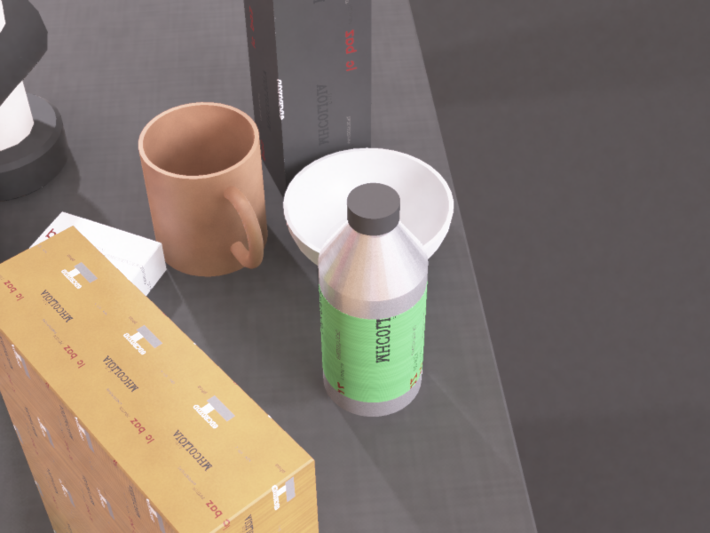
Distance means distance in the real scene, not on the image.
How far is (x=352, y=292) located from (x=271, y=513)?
0.221 m

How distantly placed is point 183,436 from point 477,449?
297mm

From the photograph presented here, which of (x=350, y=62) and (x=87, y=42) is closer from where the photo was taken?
(x=350, y=62)

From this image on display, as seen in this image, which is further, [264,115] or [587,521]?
[587,521]

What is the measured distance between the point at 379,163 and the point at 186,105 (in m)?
0.148

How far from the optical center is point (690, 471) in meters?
1.421

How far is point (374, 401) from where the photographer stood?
2.287ft

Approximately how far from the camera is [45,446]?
52.6 cm

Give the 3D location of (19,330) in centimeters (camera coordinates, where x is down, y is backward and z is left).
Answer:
(2.8, -47.3, 14.4)

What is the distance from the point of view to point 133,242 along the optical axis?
30.74 inches

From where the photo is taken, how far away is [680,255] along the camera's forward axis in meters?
1.692

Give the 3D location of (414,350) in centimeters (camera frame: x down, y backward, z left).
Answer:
(5.2, -67.9, -3.6)

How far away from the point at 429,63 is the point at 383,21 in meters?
1.040

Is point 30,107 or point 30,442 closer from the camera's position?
point 30,442

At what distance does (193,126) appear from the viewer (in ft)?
2.614

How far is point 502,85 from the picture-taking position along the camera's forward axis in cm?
199.6

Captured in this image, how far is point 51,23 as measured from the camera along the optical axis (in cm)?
102.3

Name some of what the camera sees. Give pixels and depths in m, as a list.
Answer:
- bottle [373,306]: 0.633 m
